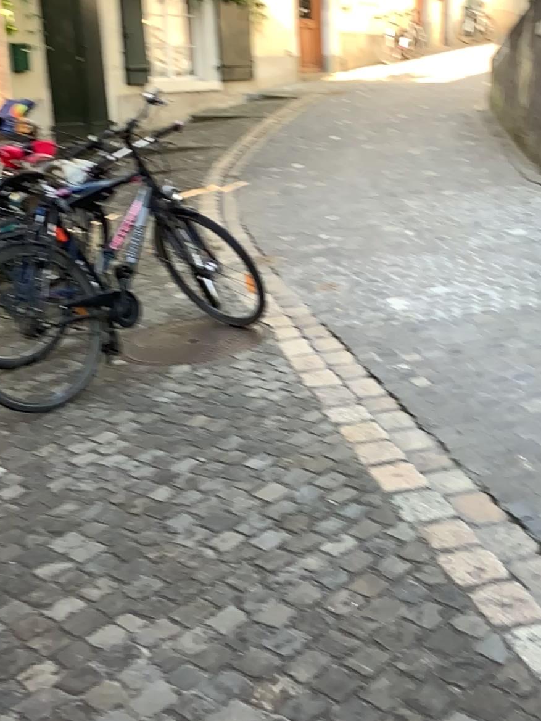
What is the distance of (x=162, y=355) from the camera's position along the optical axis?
182 inches

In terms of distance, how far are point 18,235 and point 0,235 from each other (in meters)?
0.08

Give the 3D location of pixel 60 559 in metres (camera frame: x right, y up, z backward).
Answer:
(-0.61, -0.57, -2.90)

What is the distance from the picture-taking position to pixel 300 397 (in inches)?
156

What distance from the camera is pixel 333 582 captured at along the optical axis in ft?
8.52

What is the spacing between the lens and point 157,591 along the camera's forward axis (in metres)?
2.66

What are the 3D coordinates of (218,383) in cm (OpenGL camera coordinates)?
(-22, -10, -421)

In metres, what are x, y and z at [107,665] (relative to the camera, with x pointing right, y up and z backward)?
(-0.39, -0.72, -2.38)

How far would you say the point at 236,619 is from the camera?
249 cm

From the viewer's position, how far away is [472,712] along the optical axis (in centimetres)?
207

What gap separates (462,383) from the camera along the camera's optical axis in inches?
157

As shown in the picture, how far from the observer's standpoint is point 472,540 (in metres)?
2.74

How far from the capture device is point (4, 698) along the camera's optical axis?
2322 mm

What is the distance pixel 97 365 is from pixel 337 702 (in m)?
2.63
